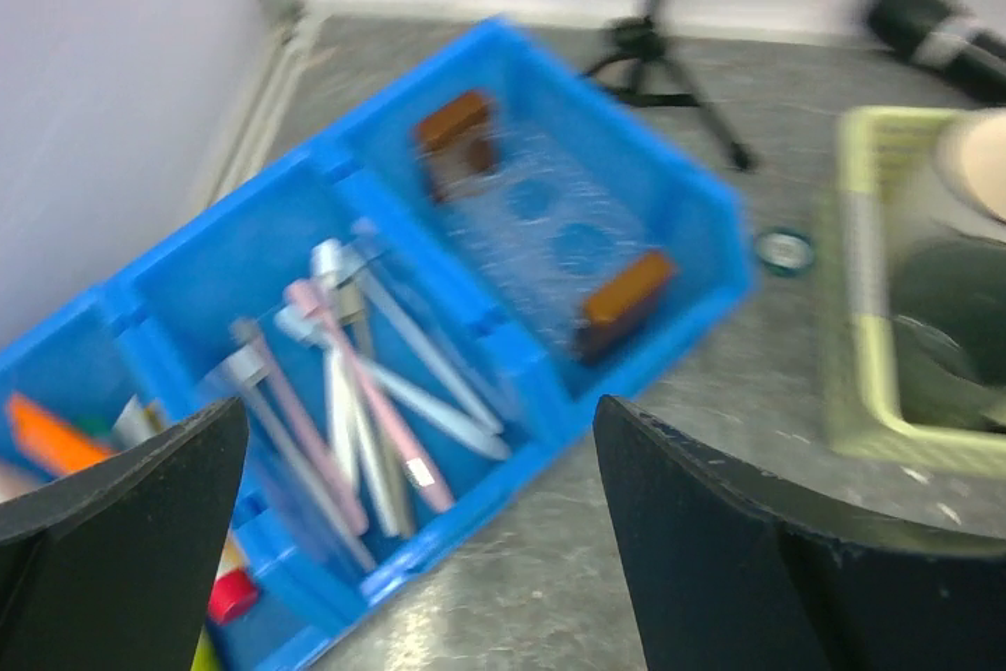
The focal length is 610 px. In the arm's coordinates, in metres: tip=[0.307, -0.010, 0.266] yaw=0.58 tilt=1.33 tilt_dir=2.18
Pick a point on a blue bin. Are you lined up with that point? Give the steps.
Blue bin: pixel (136, 341)
Where the gripper would land, going straight down: (467, 530)
Error right in the image ≈ -0.177 m
Error up in the image ≈ 0.097 m
Image right, in the arm's axes = (cos(yaw), sin(yaw)) = (cos(0.58), sin(0.58)) = (0.836, 0.548)
Image up, in the arm's axes = (-sin(yaw), cos(yaw)) = (-0.548, 0.836)
Move = error right × image right + error up × image up = -0.177 × (0.836, 0.548) + 0.097 × (-0.548, 0.836) = (-0.201, -0.016) m
Goal = tip + move = (0.307, -0.010) + (-0.201, -0.016) = (0.106, -0.026) m
Distance to move = √((-0.201)² + (-0.016)²) = 0.202 m
Lined up (within 0.02 m)? 0.202 ≥ 0.02, so no
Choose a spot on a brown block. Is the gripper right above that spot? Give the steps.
Brown block: pixel (616, 308)
Where the gripper would land, going straight down: (467, 530)
Error right in the image ≈ 0.092 m
Error up in the image ≈ 0.114 m
Image right, in the arm's axes = (cos(yaw), sin(yaw)) = (cos(0.58), sin(0.58)) = (0.836, 0.548)
Image up, in the arm's axes = (-sin(yaw), cos(yaw)) = (-0.548, 0.836)
Move = error right × image right + error up × image up = 0.092 × (0.836, 0.548) + 0.114 × (-0.548, 0.836) = (0.014, 0.146) m
Goal = tip + move = (0.307, -0.010) + (0.014, 0.146) = (0.321, 0.136) m
Distance to move = √(0.014² + 0.146²) = 0.147 m
Lined up (within 0.02 m)? 0.147 ≥ 0.02, so no
